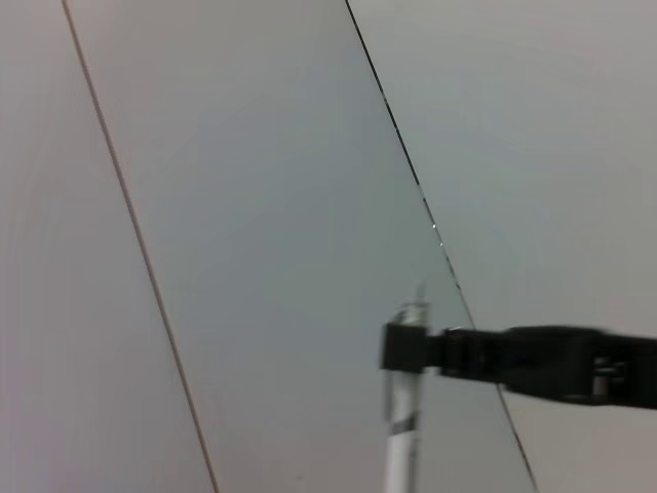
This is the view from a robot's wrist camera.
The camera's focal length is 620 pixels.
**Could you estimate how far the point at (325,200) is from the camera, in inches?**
Around 24.4 inches

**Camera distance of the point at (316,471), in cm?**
Around 49.3 centimetres

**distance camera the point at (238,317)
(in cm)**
Around 49.5 centimetres

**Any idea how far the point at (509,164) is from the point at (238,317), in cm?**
Around 34.9 centimetres

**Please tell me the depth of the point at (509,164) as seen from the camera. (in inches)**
Around 26.3 inches

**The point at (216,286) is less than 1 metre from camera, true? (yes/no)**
Yes

